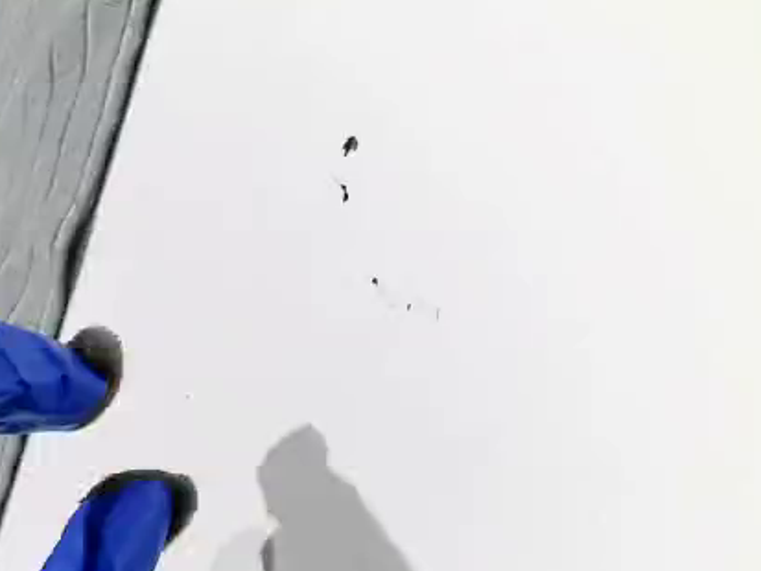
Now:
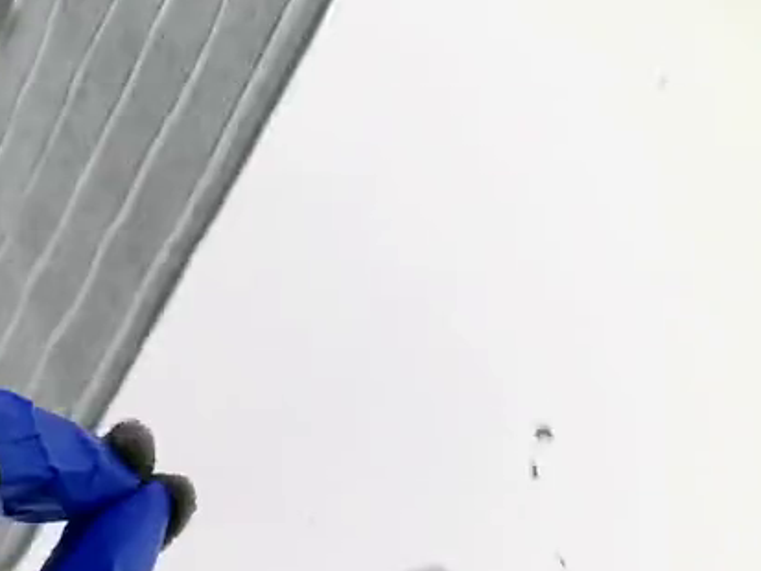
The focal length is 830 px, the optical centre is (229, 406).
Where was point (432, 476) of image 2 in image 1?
[262, 257]
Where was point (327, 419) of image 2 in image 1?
[184, 253]
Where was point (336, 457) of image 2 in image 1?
[191, 288]
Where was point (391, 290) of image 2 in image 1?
[221, 89]
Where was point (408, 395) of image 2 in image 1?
[239, 184]
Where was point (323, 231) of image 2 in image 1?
[172, 71]
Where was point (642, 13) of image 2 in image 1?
out of view
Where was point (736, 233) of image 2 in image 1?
out of view
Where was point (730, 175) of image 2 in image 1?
out of view
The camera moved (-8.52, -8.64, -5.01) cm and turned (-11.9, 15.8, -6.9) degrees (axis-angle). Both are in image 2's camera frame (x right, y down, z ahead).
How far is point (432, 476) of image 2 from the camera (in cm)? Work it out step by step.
Match in image 1: (262, 257)
Lens distortion: small
Corrected for the turn = (262, 257) rotated by (11.9, -15.8, 6.9) degrees = (55, 53)
Parallax in y = 53 - 476 = -423 px
Pixels from centre = 53 - 406 = -353 px
Depth = (focal length * move down - pixels from centre * move ahead) / parallax = (830 * (-8.64) - (-353) * (-5.01)) / (-423) = (-7171.2 - 1768.53) / (-423) = -8939.73 / (-423) = 21.1 cm
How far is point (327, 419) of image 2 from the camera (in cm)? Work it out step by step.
Match in image 1: (184, 253)
Lens distortion: small
Corrected for the turn = (184, 253) rotated by (11.9, -15.8, 6.9) degrees = (-34, 30)
Parallax in y = 30 - 419 = -389 px
Pixels from centre = 30 - 406 = -376 px
Depth = (focal length * move down - pixels from centre * move ahead) / parallax = (830 * (-8.64) - (-376) * (-5.01)) / (-389) = (-7171.2 - 1883.76) / (-389) = -9054.96 / (-389) = 23.3 cm
